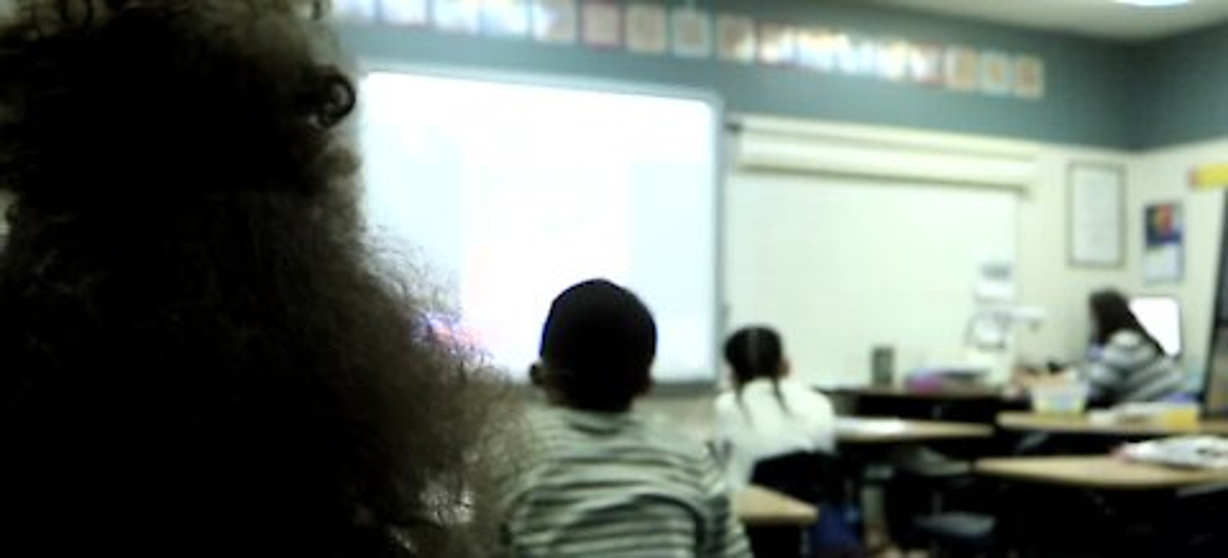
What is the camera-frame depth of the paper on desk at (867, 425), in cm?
529.9
